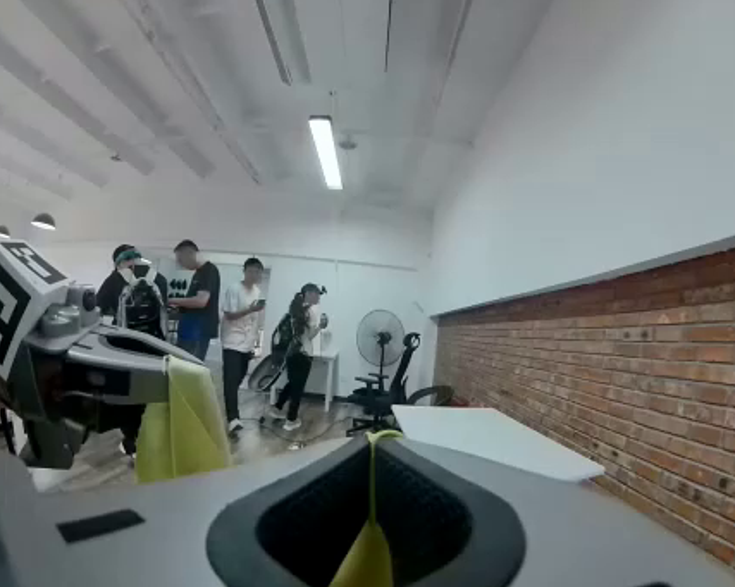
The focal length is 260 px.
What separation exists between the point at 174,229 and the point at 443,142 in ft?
15.595

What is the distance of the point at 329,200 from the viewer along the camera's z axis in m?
4.235

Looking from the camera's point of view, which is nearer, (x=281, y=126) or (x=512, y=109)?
(x=512, y=109)

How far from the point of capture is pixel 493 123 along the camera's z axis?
1.922m

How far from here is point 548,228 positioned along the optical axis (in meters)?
1.182

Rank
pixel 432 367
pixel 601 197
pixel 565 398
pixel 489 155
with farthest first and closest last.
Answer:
pixel 432 367 > pixel 489 155 > pixel 565 398 > pixel 601 197

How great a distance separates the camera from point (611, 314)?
84.8 cm

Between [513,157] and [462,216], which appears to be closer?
[513,157]

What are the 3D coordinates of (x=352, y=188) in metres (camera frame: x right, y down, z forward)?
(-0.249, -1.665, 4.007)

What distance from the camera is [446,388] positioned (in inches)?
92.68

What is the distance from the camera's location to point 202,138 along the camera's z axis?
10.660ft

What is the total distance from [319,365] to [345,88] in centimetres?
335.2

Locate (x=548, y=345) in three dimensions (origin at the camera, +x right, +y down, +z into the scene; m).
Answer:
(1.018, 0.279, 1.269)

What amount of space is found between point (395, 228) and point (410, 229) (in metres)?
0.252

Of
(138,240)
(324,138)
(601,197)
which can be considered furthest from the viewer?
(138,240)

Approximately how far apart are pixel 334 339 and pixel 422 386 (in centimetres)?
151.4

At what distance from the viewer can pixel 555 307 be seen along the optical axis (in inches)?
49.46

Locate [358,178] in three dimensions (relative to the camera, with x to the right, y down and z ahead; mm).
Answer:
(-131, -1693, 3685)

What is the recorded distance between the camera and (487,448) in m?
0.811

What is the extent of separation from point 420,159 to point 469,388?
8.730 ft

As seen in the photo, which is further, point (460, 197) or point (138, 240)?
point (138, 240)

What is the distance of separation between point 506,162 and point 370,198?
2.741 meters

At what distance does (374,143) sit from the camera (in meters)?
2.887
